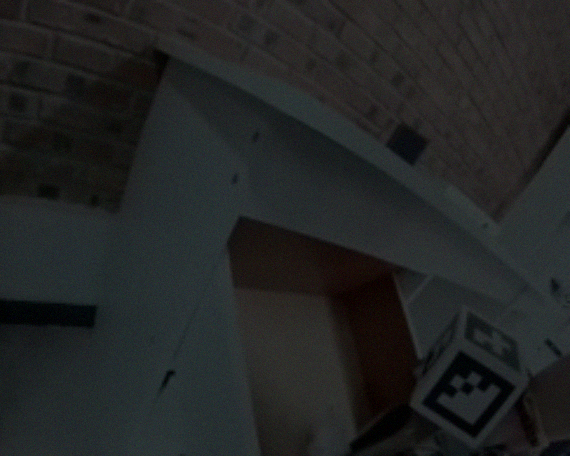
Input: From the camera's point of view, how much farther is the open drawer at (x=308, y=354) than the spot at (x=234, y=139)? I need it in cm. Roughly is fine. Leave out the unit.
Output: 17
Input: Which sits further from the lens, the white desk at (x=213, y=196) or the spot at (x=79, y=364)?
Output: spot at (x=79, y=364)
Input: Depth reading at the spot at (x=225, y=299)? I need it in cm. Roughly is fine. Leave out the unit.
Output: 25
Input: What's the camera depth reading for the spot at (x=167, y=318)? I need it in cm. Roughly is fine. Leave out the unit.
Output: 30
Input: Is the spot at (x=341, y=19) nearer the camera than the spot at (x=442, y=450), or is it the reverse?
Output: spot at (x=442, y=450)
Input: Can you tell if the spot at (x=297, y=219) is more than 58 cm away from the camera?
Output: no
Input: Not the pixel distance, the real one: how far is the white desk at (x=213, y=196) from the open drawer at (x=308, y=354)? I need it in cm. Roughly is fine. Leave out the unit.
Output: 27
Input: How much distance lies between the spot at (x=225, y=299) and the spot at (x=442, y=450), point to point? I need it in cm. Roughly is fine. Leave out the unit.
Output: 22
